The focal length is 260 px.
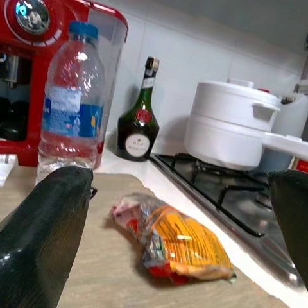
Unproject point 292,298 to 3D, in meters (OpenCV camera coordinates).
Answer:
(0.145, 0.151, 0.267)

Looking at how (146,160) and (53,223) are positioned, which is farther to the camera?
(146,160)

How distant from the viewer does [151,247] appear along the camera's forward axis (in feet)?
0.755

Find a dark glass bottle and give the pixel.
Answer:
(137,118)

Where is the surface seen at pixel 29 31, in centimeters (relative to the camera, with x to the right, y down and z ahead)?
(-18.1, -17.8, 37.7)

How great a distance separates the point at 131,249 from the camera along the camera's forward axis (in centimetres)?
27.7

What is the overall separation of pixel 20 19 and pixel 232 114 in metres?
0.407

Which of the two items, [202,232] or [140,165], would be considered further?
[140,165]

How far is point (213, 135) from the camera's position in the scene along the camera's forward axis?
1.801ft

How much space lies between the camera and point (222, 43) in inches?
30.44

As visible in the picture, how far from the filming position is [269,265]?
307 millimetres

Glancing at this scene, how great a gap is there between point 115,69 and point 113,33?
65 millimetres

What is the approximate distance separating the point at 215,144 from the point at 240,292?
0.338 meters

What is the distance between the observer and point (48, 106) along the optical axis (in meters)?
0.266

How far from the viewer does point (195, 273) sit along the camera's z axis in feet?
0.726

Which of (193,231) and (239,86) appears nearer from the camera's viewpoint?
(193,231)

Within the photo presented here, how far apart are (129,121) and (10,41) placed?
0.943 feet

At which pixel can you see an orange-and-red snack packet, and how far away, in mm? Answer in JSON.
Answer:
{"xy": [174, 240], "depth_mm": 232}

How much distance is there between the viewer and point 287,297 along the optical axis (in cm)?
26.7
